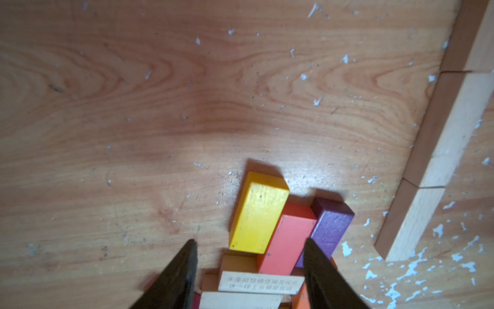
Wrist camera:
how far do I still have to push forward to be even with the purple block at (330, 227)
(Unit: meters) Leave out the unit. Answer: 0.033
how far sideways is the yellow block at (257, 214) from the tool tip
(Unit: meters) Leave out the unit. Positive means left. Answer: -0.006
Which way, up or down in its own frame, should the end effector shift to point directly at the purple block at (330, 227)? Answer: down
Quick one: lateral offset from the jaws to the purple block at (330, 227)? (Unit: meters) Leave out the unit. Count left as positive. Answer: -0.063
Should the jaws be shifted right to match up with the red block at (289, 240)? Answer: Yes.
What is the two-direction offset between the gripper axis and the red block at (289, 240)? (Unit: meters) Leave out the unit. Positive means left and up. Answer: (-0.031, -0.034)
